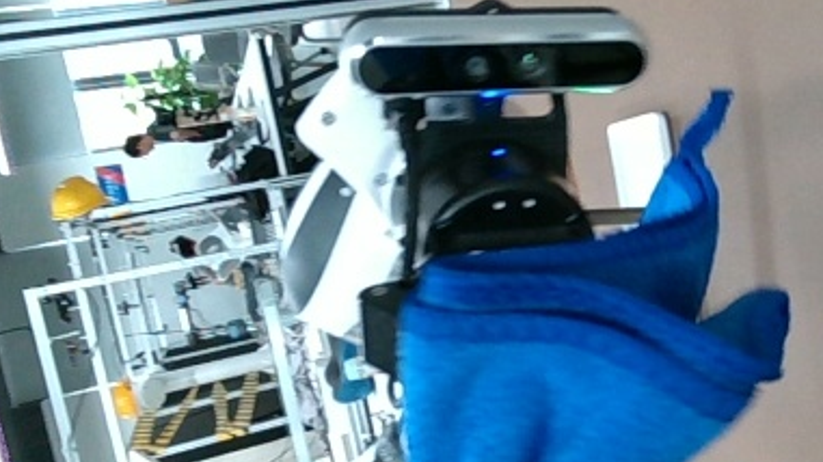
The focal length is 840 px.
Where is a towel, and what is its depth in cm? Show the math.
Position in the image: (577, 417)
Endpoints: (407, 448), (745, 406)
Apparent span = sqrt((745 - 407)^2 + (448 - 406)^2) = 341 px
Real span: about 6.0 cm
Depth = focal length * real span / apparent span = 840 * 6.0 / 341 = 14.8 cm
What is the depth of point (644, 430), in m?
0.142
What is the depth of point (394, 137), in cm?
29.6
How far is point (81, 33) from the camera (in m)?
1.355
